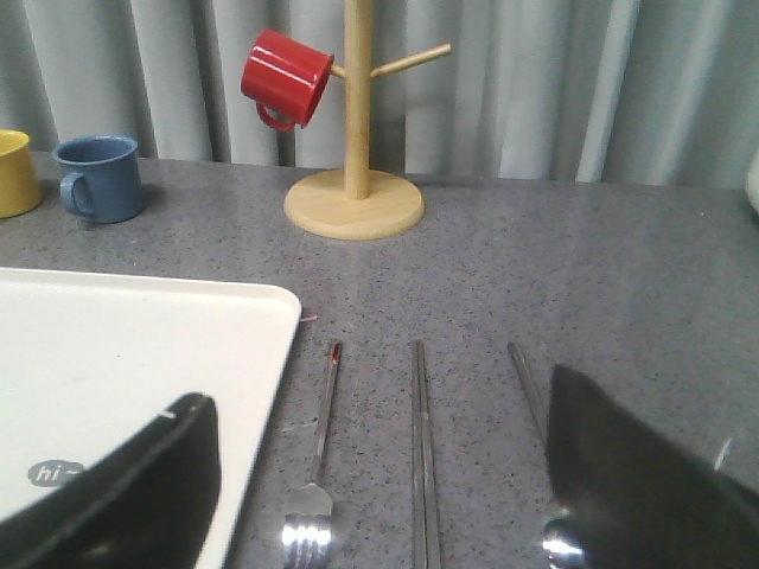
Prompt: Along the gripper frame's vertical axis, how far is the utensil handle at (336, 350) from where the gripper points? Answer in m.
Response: 0.133 m down

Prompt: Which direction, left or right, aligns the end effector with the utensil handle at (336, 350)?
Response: left

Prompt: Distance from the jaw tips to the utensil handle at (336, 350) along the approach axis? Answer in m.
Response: 0.281 m

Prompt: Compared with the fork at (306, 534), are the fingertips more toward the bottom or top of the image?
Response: top

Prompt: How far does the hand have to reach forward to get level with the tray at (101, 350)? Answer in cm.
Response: 27.3 cm

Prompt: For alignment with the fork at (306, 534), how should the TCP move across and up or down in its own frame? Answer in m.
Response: 0.040 m to the left; 0.165 m down

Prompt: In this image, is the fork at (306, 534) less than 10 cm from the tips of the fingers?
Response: no

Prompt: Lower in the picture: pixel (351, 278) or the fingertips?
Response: the fingertips

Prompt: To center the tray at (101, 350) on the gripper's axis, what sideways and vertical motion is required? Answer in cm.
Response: 20.1 cm to the left; 12.9 cm down

